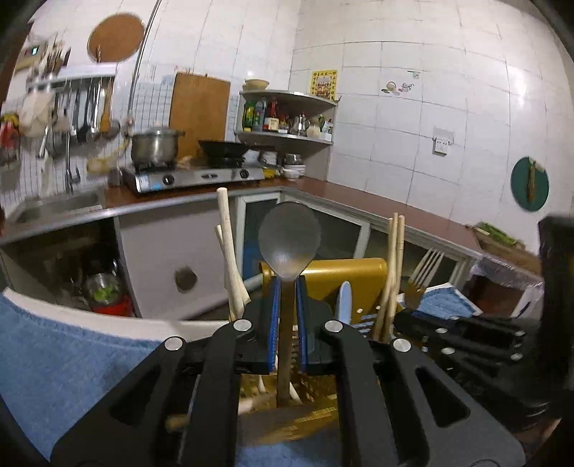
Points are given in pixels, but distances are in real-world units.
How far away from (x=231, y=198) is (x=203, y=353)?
1051 millimetres

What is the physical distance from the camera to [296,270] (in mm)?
114

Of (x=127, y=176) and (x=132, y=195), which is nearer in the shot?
(x=132, y=195)

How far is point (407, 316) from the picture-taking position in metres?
0.15

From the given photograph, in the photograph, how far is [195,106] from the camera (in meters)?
1.20

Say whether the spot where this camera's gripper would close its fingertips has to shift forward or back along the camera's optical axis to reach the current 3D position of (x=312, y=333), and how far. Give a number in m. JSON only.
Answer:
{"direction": "back", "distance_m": 0.052}

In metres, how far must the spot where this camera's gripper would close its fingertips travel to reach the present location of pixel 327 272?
0.04

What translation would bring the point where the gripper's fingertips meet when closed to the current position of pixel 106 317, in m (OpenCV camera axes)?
(-0.272, 0.098, 0.102)

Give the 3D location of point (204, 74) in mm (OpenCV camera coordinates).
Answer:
(-556, -1043, 1162)

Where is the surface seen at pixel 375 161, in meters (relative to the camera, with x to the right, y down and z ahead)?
(0.627, -0.481, 1.441)

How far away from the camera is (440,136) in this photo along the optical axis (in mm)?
1090

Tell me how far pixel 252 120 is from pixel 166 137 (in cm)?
83.5

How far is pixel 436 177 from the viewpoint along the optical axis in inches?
46.33

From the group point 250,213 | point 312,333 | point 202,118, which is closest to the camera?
point 312,333

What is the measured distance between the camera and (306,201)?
3.910 feet

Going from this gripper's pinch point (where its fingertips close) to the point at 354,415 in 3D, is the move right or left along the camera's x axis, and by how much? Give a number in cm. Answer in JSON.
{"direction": "right", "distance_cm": 1.7}

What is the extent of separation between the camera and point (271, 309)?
0.09 meters

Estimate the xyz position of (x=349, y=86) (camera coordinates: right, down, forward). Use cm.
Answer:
(48.0, -109.4, 140.7)

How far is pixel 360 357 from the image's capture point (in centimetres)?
6.1

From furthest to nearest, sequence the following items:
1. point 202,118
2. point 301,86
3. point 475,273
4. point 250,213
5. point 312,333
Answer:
1. point 301,86
2. point 202,118
3. point 250,213
4. point 475,273
5. point 312,333

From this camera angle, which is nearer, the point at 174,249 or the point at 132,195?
the point at 132,195

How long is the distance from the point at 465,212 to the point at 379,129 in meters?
0.83

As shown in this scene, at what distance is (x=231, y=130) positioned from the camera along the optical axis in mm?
1511

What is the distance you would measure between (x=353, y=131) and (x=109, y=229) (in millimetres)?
1628

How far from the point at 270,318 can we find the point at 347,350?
1.37 inches

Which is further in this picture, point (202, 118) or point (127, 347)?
point (202, 118)

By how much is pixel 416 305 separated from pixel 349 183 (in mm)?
1548
